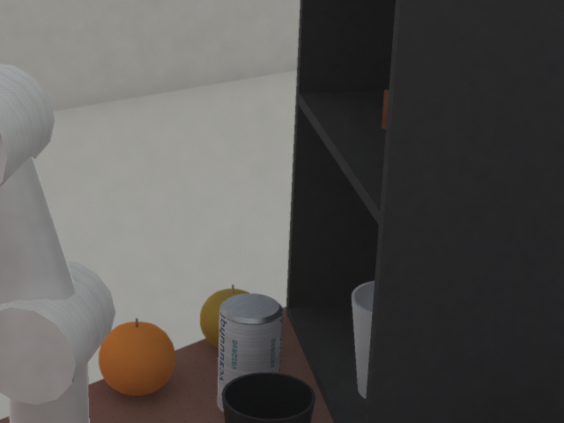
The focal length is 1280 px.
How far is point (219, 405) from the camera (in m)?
1.355
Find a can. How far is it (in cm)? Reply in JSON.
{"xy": [248, 337], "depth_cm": 130.3}
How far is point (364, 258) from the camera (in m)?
1.557
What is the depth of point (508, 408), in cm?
123.2
